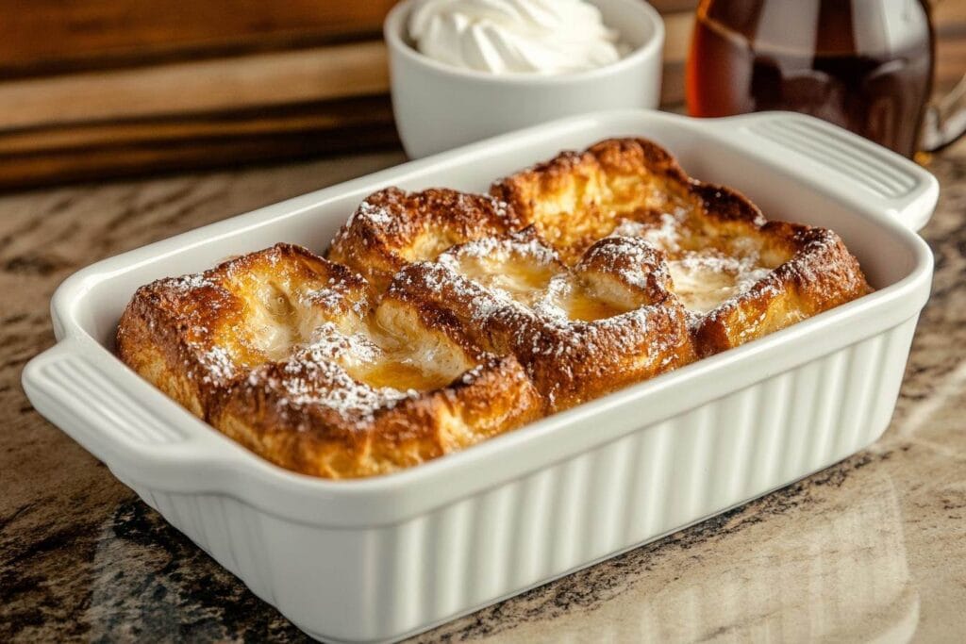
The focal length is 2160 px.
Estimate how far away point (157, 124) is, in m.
0.75
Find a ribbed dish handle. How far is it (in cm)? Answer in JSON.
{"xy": [837, 162], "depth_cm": 63.1}
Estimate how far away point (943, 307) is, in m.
0.69
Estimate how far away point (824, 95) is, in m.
0.69
